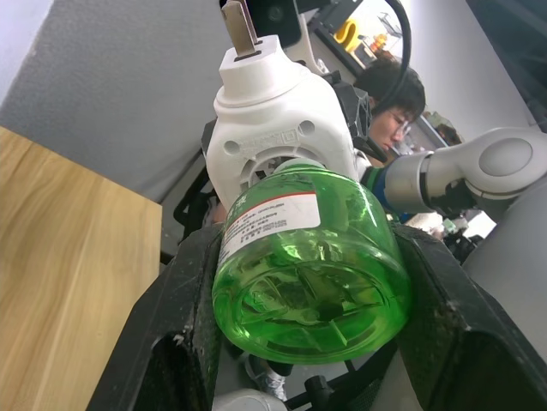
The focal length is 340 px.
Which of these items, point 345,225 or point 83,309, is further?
point 83,309

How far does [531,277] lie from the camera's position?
0.733ft

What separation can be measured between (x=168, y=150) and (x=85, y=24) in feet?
1.132

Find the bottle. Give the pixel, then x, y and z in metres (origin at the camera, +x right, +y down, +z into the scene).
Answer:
(308, 256), at (0.007, 0.010, 0.064)

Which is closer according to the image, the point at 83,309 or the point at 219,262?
the point at 219,262

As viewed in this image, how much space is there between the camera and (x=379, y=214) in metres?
0.079

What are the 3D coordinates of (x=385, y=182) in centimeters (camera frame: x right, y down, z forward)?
(11.5, -2.4, 34.8)

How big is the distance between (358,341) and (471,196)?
0.262m

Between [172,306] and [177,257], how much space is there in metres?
0.014

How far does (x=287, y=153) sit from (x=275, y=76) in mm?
24

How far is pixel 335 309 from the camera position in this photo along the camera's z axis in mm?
74

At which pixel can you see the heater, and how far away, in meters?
(273, 129), 0.108 meters

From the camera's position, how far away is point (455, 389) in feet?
0.208

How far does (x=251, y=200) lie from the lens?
3.09 inches

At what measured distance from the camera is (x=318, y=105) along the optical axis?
0.354 feet

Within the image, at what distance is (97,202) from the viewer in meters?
0.485

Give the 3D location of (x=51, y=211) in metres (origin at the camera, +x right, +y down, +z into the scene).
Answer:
(-0.272, 0.007, 0.413)

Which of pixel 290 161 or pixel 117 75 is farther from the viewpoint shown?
pixel 117 75

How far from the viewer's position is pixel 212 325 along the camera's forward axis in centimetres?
7.2
